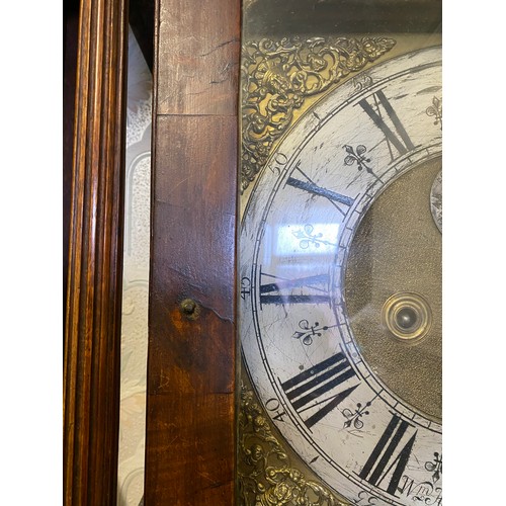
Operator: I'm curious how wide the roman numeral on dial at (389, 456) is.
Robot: 2.0 cm
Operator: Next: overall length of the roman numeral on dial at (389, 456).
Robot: 3.9 cm
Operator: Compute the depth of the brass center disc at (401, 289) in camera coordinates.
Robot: 51.1 cm
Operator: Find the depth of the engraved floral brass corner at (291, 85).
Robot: 53.8 cm
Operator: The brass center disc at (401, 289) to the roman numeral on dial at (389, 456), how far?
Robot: 9.1 cm
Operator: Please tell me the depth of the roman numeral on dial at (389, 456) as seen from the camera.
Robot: 50.9 cm
